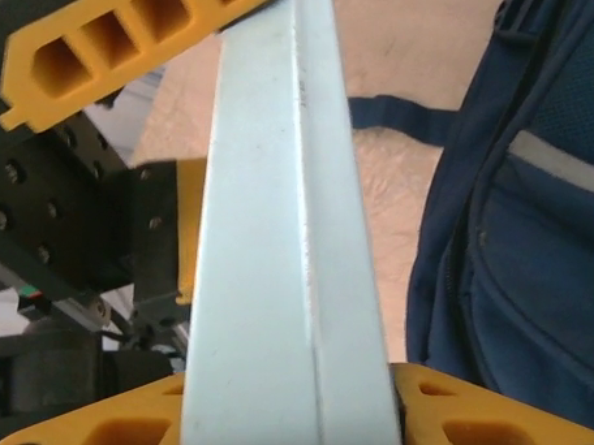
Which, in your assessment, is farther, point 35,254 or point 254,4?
point 35,254

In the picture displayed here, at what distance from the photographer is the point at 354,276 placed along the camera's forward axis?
0.07 metres

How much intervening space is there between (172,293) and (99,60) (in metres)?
0.08

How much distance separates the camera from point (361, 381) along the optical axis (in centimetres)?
6.1

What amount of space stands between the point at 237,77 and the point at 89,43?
0.092 feet

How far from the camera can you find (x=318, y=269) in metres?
0.07

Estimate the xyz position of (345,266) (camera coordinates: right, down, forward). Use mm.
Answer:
(7, 6, 71)

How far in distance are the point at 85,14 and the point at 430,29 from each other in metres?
0.28

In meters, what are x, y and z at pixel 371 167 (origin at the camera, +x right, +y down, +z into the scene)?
(0.051, -0.038, 0.344)

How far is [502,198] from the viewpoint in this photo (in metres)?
0.18

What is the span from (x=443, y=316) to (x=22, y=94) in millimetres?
155

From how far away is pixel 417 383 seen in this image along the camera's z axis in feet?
0.27

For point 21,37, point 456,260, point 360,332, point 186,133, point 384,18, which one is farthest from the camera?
point 186,133

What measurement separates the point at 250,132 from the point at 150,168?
4.30 inches

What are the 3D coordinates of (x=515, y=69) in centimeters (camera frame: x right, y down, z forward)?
(9.9, -7.0, 22.5)

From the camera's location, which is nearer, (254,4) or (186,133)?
(254,4)

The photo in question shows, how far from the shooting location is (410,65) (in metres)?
0.33

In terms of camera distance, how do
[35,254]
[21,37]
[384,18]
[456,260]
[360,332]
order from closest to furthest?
[360,332]
[21,37]
[35,254]
[456,260]
[384,18]

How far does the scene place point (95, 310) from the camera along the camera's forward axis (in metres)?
0.16

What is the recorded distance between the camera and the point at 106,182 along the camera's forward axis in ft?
0.57

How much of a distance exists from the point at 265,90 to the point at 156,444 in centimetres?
6.0

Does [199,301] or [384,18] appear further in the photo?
[384,18]

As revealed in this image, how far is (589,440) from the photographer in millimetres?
65
